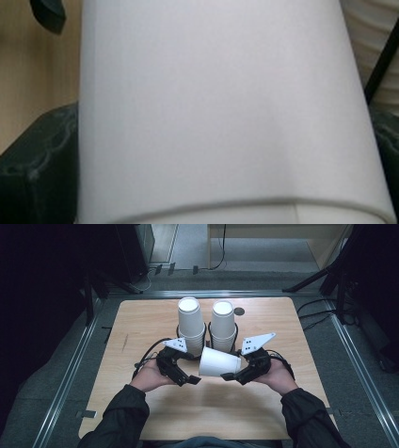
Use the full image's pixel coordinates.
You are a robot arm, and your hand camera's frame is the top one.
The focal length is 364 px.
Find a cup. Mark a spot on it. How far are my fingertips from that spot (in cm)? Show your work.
Where the fingertips would meet: pixel (211, 127), depth ≈ 11.2 cm
Cup: pixel (205, 57), depth ≈ 6.8 cm
Forward = object depth − fingertip depth = 6.8 − 11.2 = -4.4 cm
Right of the fingertips ≈ -0.4 cm
Down from the fingertips ≈ -1.6 cm
Distance = √(forward² + right² + down²) = √((-4.4)² + (-0.4)² + (-1.6)²) = 4.7 cm
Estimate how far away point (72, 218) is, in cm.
8.2
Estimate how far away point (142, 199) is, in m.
0.06
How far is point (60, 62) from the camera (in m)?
0.33
